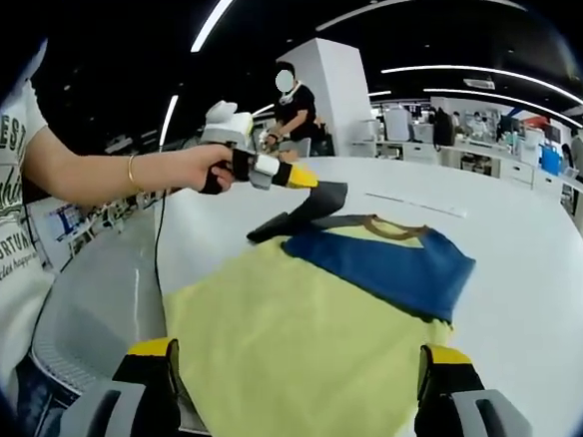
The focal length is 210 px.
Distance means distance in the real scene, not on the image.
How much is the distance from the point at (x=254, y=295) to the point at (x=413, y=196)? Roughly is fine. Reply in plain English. In the real scene, the point at (x=254, y=295) and the point at (x=413, y=196) are separated by 488 mm, point to point.
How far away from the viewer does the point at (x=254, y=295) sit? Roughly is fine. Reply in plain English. Judging by eye, the point at (x=254, y=295) is 278 mm from the camera.
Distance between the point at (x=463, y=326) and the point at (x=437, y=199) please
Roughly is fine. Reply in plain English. The Euclidean distance from the point at (x=463, y=326) to the point at (x=437, y=199) measures 421 mm.
